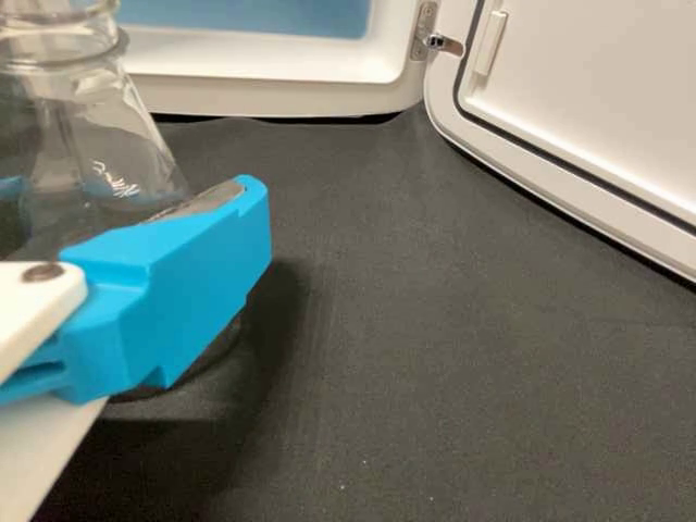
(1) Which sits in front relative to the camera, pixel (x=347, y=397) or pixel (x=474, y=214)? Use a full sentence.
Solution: Of pixel (x=347, y=397) and pixel (x=474, y=214), the shallower in depth is pixel (x=347, y=397).
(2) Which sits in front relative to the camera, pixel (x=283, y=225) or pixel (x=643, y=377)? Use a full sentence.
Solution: Of pixel (x=283, y=225) and pixel (x=643, y=377), the shallower in depth is pixel (x=643, y=377).
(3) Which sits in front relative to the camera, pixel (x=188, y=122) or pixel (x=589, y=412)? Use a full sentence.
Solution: Of pixel (x=188, y=122) and pixel (x=589, y=412), the shallower in depth is pixel (x=589, y=412).
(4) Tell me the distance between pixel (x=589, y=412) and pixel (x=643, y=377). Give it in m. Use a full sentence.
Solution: Pixel (x=643, y=377) lies at a distance from pixel (x=589, y=412) of about 0.034 m.
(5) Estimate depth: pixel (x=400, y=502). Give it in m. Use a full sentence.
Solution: By my estimate, pixel (x=400, y=502) is 0.148 m from the camera.
